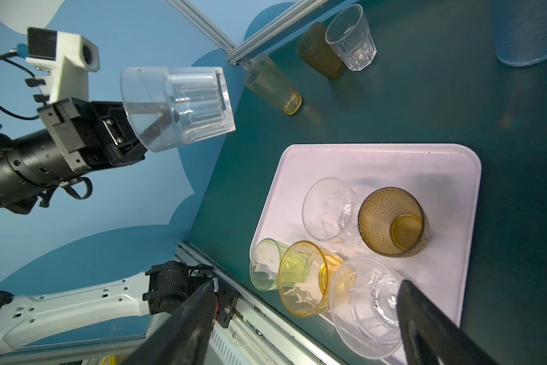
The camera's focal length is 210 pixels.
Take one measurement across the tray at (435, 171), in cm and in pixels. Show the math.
Physical size ≈ 38.5 cm
Edges: (275, 172), (471, 239)
Size in pixels = √((471 − 275)² + (239 − 172)²) = 207 px
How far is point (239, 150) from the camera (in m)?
0.716
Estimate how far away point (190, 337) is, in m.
0.077
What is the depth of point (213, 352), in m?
0.463
